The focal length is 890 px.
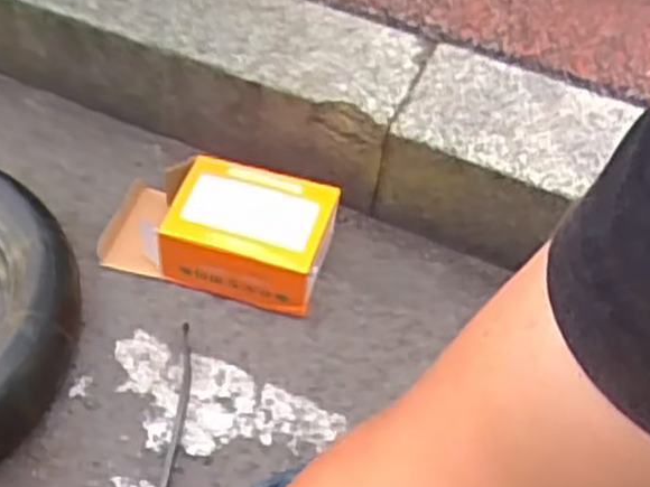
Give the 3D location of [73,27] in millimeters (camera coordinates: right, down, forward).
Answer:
(-245, -210, 862)

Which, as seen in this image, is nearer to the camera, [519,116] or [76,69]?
[519,116]

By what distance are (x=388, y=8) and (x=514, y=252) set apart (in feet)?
0.84

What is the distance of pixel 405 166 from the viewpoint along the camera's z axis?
79.2 cm

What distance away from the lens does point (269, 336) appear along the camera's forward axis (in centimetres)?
78.3

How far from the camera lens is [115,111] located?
935 millimetres

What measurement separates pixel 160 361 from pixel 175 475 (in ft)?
0.35

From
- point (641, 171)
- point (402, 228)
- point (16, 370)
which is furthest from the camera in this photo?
point (402, 228)

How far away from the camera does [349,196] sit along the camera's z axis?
855 millimetres

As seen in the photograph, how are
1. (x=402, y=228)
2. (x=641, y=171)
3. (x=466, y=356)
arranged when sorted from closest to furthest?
1. (x=641, y=171)
2. (x=466, y=356)
3. (x=402, y=228)

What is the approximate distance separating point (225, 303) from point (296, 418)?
136mm

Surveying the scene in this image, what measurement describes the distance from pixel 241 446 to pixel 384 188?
278 millimetres

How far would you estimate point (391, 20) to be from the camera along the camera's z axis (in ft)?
2.77

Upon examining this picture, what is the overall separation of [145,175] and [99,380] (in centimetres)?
24.3

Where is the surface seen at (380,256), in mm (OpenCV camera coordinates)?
(52, 13, 855)

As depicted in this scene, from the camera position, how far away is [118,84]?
89.5cm

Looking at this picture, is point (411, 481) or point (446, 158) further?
point (446, 158)

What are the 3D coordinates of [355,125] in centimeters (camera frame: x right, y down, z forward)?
(2.6, -10.2, 79.3)

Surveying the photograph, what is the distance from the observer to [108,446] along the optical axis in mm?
694

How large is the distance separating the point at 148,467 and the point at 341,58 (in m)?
0.40

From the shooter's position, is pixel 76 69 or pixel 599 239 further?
pixel 76 69

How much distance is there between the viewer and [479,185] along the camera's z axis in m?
0.77

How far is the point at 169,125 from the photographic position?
0.89 metres
